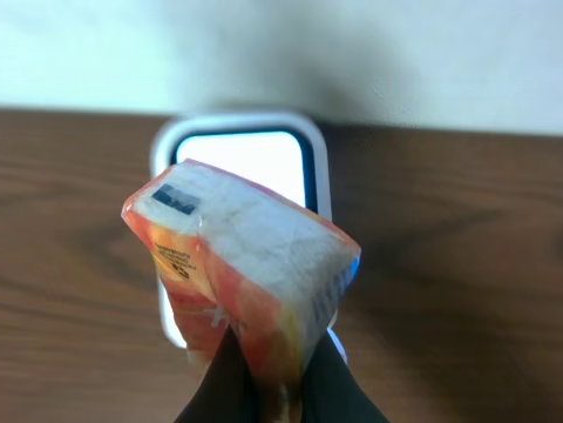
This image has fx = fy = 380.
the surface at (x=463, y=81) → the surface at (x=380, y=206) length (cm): 10.0
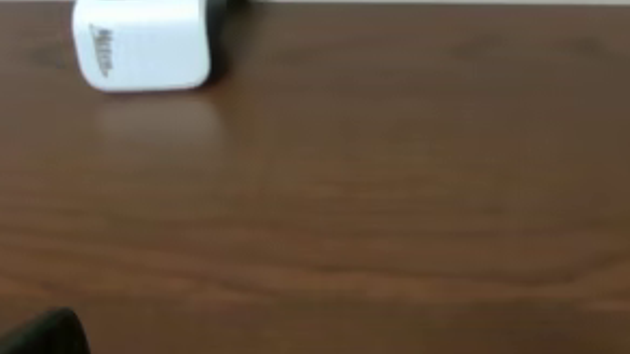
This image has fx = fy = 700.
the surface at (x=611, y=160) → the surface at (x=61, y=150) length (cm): 33.7
